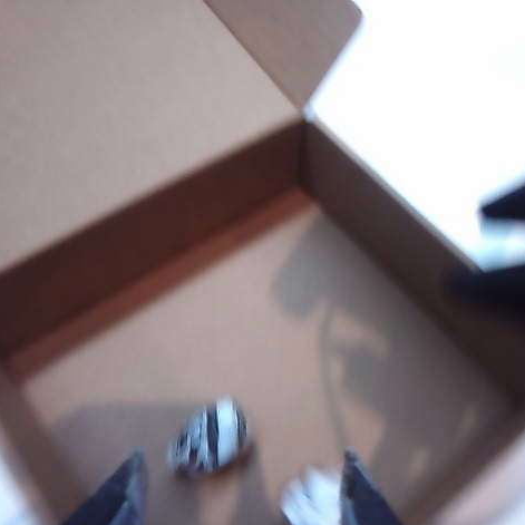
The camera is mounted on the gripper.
The box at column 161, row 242 lies ahead of the gripper tips, along the gripper axis, by 18.7 centimetres.
To grasp the box, the jaws have to slide left.
